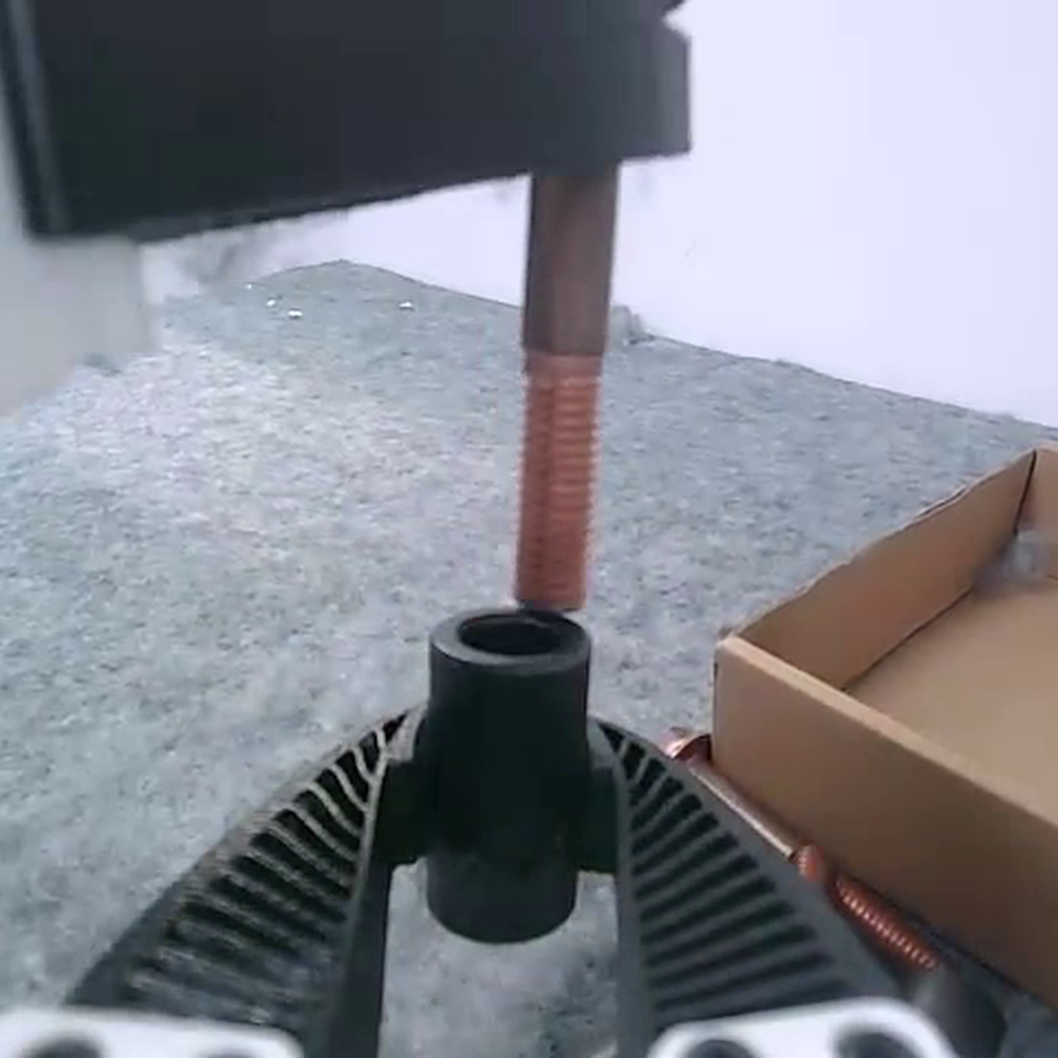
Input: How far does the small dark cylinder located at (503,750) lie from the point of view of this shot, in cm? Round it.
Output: 11cm
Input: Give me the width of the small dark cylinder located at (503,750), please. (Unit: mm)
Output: 18mm
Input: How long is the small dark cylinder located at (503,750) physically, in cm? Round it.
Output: 4cm
